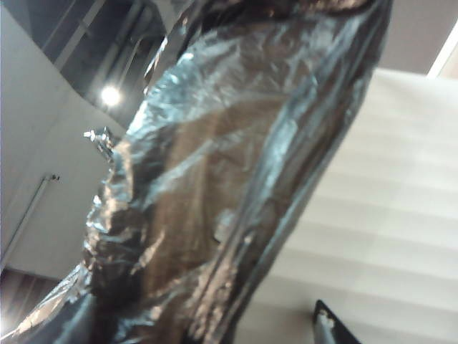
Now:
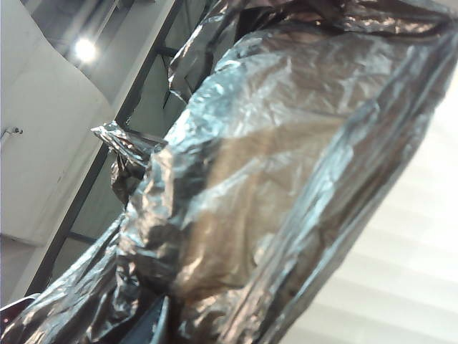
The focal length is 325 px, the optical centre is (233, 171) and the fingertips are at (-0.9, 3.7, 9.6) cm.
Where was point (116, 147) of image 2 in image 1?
[101, 150]
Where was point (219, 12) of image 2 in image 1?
[182, 25]
